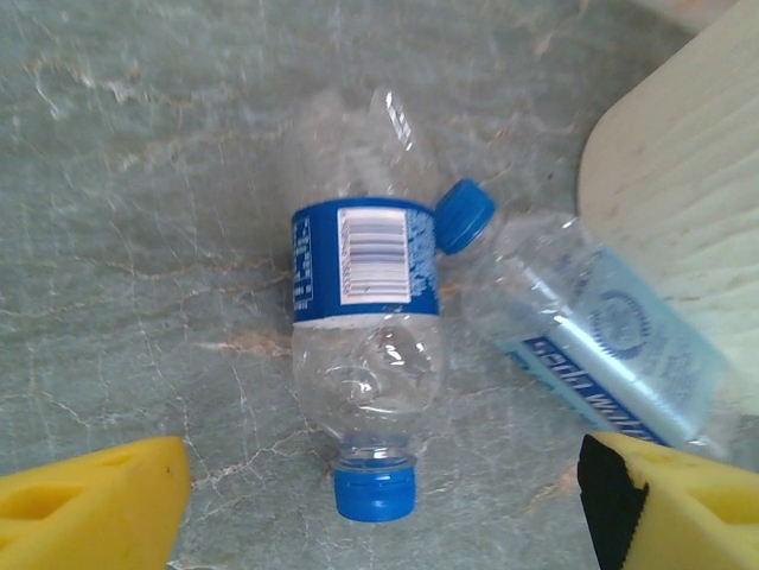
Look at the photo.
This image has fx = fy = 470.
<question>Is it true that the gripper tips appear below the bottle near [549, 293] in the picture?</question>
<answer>Yes.</answer>
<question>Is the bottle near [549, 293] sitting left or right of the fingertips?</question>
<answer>To line up with the bottle near [549, 293], the gripper must shift right.</answer>
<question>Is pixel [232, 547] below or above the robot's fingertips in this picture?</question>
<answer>In the picture, pixel [232, 547] is below the robot's fingertips.</answer>
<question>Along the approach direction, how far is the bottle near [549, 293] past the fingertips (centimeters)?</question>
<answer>Moving straight along its axis, the tool tip reaches the level of the bottle near [549, 293] after 9.7 cm.</answer>
